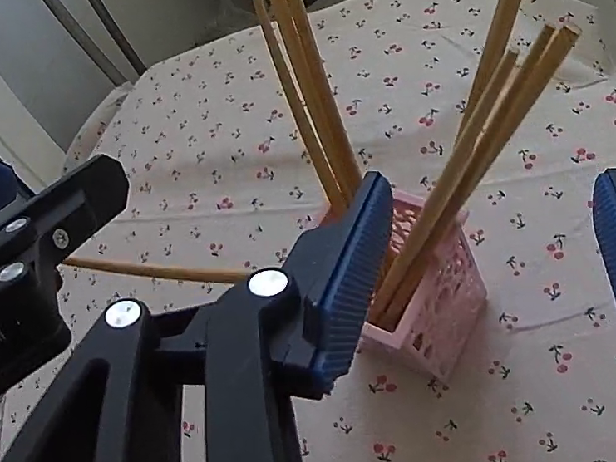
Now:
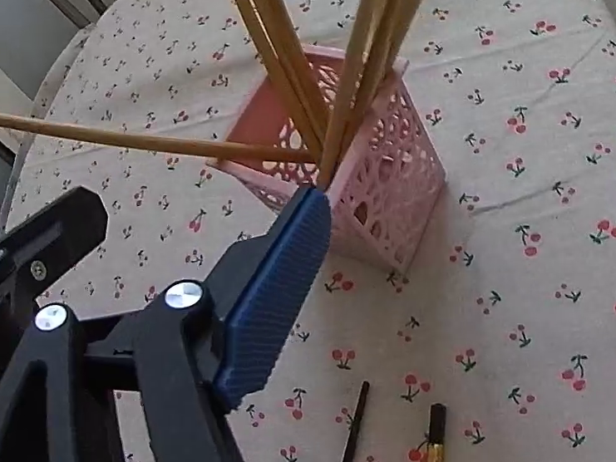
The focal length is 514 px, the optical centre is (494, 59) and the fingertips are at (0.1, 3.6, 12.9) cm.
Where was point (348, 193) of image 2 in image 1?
[410, 328]
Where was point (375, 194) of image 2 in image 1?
[430, 323]
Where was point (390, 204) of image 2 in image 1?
[440, 327]
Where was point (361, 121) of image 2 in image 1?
[426, 266]
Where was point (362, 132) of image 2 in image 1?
[426, 277]
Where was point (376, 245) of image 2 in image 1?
[423, 359]
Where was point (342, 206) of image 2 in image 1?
[404, 339]
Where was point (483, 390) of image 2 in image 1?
out of view
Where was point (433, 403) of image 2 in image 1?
out of view
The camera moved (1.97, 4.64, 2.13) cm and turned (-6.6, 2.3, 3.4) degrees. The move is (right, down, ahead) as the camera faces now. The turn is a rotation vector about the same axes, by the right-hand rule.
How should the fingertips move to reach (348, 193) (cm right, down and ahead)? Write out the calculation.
In image 1: (410, 328)
Lens distortion: too large to triangulate
Depth by eye: about 20.0 cm
Right of the camera: about -6.0 cm
Down from the camera: about 5.5 cm
Offset = (right, down, depth) - fingertips = (-6.0, 5.5, 20.0) - (0.1, 3.6, 12.9) = (-6.1, 1.9, 7.1) cm
If I closed now, would that point be between the fingertips? no
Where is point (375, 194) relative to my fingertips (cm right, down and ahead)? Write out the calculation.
In image 1: (430, 323)
Lens distortion: too large to triangulate
Depth by eye: about 22.2 cm
Right of the camera: about -5.4 cm
Down from the camera: about 6.1 cm
Offset = (right, down, depth) - fingertips = (-5.4, 6.1, 22.2) - (0.1, 3.6, 12.9) = (-5.5, 2.5, 9.3) cm
If I closed now, would that point be between the fingertips? no
